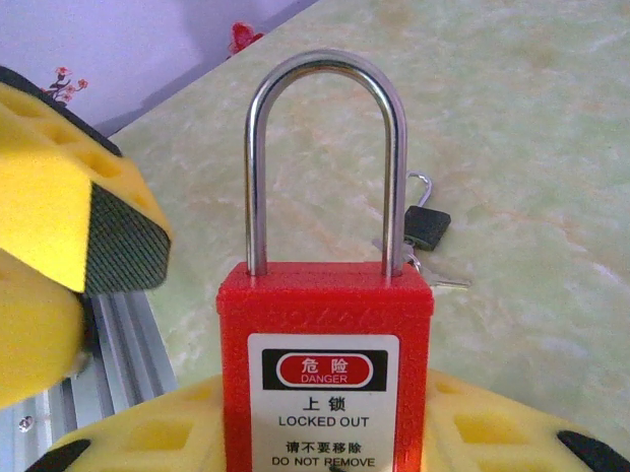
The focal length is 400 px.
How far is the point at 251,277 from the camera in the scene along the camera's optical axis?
7.5cm

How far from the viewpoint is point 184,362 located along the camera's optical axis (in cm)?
28.7

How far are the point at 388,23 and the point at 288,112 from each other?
17.8 centimetres

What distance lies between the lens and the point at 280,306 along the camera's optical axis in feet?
0.23

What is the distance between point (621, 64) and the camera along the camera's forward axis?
0.32 m

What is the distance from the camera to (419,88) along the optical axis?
0.39 metres

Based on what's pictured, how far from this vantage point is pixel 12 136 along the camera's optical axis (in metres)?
0.09

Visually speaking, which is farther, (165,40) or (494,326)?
(165,40)

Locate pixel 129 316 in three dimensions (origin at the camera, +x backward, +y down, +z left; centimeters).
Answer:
(-33.9, 6.9, 16.0)

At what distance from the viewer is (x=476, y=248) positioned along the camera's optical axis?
0.872ft

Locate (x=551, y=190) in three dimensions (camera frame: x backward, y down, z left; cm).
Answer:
(-27.3, -3.2, -16.4)

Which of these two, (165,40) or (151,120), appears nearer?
(151,120)

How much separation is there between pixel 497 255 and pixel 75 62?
0.60 m

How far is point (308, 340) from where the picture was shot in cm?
6.9

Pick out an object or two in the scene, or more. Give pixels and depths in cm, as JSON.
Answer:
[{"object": "padlock", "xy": [325, 369], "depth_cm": 7.0}, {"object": "steel shackle", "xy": [395, 166], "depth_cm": 7.3}]

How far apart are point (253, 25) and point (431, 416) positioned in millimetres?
708

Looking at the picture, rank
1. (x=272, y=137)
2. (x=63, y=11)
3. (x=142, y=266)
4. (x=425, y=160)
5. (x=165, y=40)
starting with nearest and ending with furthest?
(x=142, y=266), (x=425, y=160), (x=272, y=137), (x=63, y=11), (x=165, y=40)

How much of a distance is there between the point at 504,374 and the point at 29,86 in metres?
0.24
